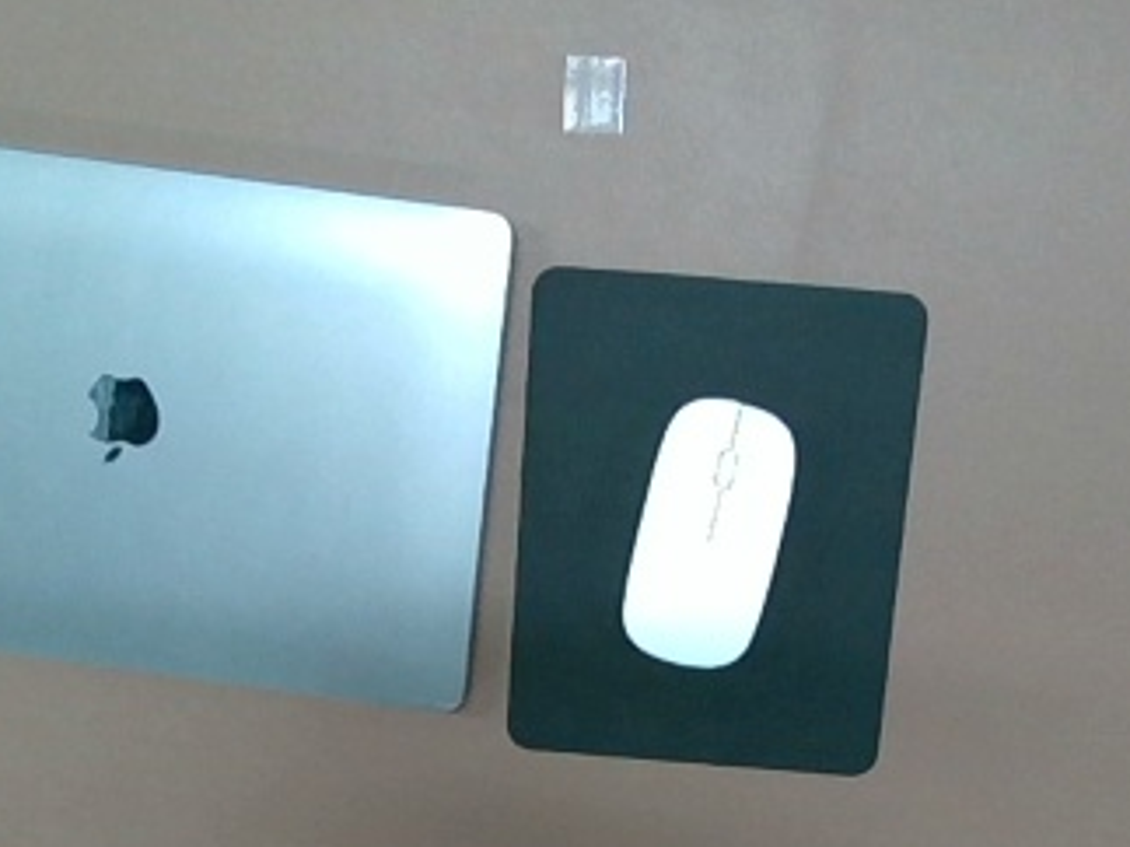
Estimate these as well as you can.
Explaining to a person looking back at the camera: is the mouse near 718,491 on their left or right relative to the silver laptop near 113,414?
Left
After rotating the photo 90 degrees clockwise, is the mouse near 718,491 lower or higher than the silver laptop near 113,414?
Lower
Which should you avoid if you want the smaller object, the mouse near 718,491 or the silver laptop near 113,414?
The silver laptop
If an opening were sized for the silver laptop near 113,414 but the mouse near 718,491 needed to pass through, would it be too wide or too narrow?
Too wide
